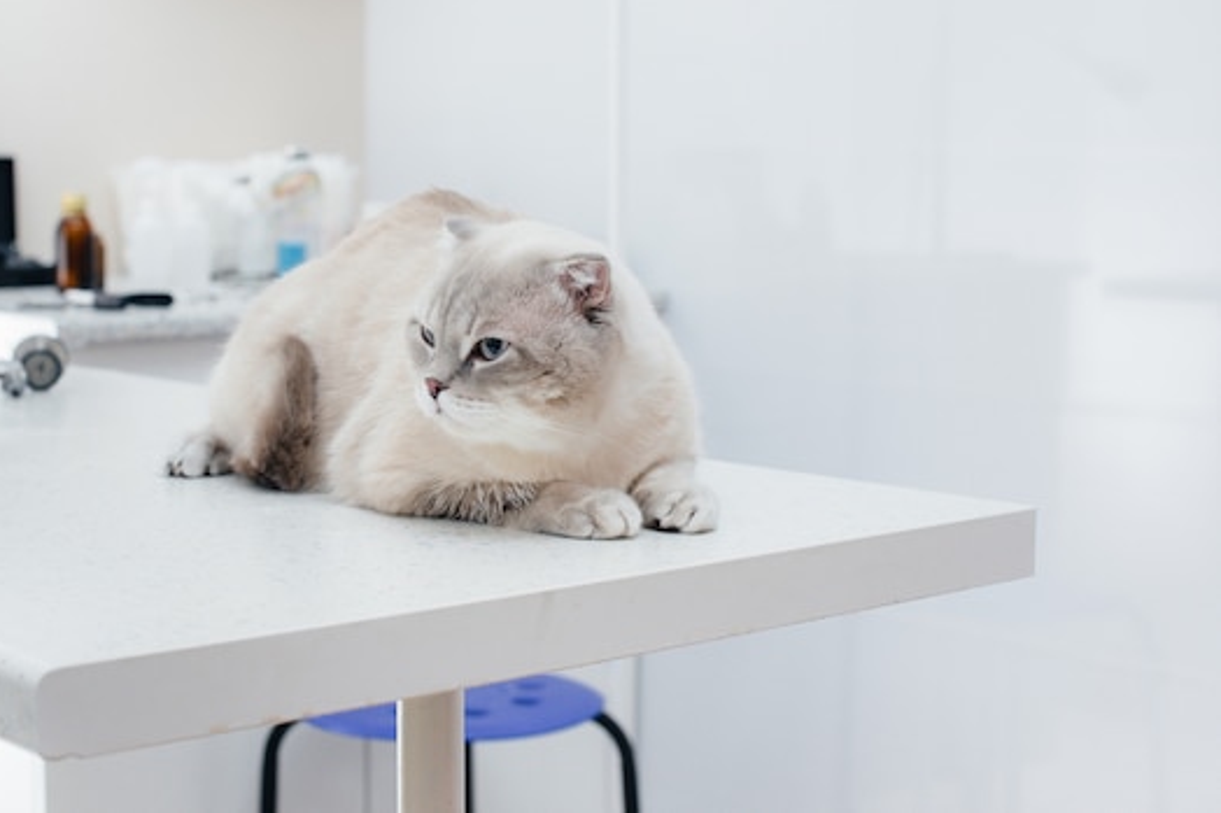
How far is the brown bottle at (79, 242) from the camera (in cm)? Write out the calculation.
Opposite edges: (79, 194), (79, 290)
Physical size ≈ 16.5 cm
Size in the image = 290 - 194 = 96 px
Focal length ≈ 1720 px
Distance = focal length · physical size / size in the image = 1720 · 16.5 / 96 = 295.6 cm
